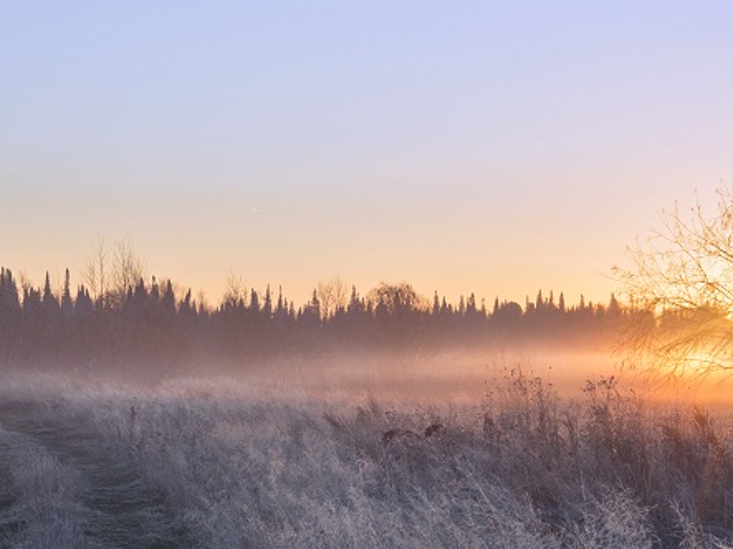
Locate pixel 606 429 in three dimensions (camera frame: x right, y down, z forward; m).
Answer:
(3.14, 2.06, 14.79)

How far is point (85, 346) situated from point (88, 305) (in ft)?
29.0

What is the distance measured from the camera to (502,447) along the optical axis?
1465cm

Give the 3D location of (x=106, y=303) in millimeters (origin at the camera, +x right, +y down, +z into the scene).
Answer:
(-17417, 2084, 75594)

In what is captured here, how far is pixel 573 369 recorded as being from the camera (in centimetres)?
4143

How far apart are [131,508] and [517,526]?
8.25 m

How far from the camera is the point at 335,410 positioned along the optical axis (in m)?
24.5

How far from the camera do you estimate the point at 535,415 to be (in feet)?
53.9

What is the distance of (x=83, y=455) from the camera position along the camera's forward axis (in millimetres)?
19919

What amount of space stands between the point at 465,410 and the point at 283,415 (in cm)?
416

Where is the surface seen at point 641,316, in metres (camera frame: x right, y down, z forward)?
(5.08, 0.84, 21.19)

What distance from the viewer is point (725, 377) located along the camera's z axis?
2133 centimetres

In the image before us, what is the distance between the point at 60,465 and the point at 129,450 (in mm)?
1968

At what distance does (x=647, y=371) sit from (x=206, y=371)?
46879mm

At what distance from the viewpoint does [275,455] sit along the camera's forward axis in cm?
1394

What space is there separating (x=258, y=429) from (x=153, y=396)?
1469 centimetres

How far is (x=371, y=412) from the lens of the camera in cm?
2116

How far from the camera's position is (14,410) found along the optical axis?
3073 centimetres
